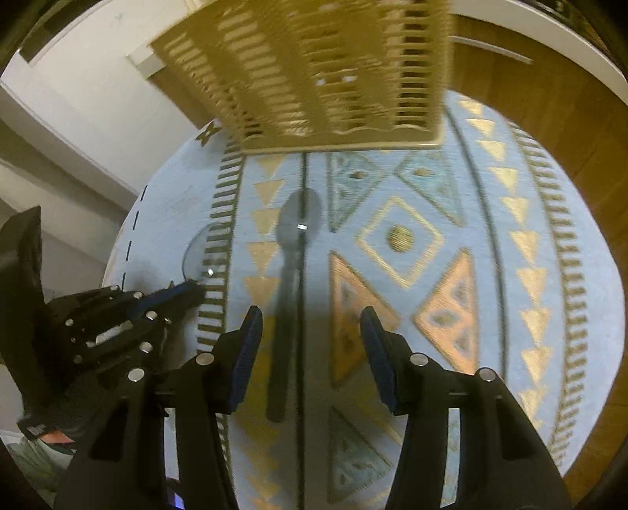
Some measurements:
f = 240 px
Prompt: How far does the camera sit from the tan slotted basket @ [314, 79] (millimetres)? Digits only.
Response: 118

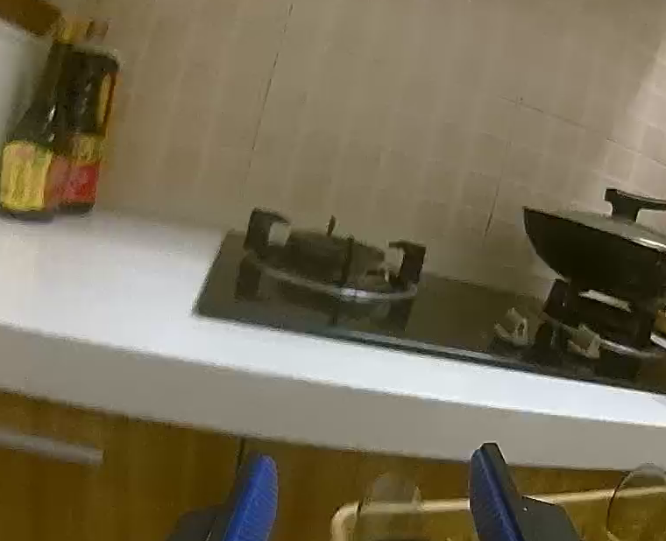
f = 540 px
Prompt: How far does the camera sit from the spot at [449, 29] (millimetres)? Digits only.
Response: 892

